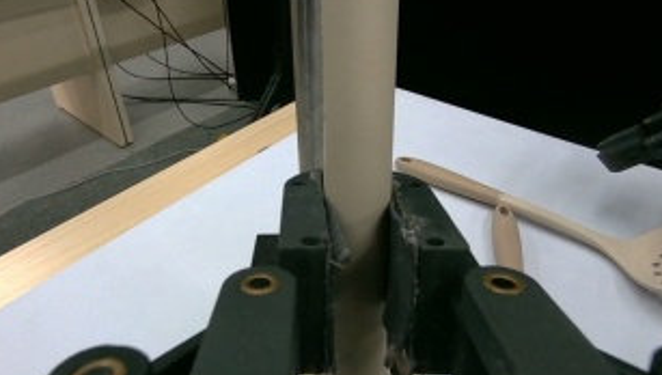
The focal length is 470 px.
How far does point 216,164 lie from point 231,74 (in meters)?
1.404

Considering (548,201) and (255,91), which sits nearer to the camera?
(548,201)

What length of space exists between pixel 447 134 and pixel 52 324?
1.542 ft

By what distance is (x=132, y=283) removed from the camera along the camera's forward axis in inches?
15.49

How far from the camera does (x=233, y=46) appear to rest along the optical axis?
1.612m

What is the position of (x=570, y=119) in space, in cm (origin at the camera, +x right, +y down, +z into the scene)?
(62.1, -17.7, 123.0)

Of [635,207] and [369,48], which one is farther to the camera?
[635,207]

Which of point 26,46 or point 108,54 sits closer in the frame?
point 26,46

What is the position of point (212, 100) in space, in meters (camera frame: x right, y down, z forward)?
(-0.525, -0.387, 2.046)

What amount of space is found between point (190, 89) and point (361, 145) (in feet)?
7.205

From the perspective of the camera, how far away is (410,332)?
0.083m

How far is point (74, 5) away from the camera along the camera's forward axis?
1428 millimetres

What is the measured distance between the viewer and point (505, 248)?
418 mm

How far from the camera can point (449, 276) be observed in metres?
0.079

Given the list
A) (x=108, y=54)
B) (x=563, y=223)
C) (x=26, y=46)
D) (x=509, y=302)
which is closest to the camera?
(x=509, y=302)

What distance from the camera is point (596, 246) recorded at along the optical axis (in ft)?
1.404

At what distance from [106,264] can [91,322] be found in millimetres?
63

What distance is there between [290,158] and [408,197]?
46.1cm

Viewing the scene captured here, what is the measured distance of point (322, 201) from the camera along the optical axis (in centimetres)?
9.4

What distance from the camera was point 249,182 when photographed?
1.676 feet

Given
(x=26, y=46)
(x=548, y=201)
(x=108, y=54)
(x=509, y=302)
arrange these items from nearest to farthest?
(x=509, y=302)
(x=548, y=201)
(x=26, y=46)
(x=108, y=54)

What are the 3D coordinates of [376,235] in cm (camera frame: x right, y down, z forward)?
(0.9, 1.0, 9.6)

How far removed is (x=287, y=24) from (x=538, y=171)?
3.807 ft
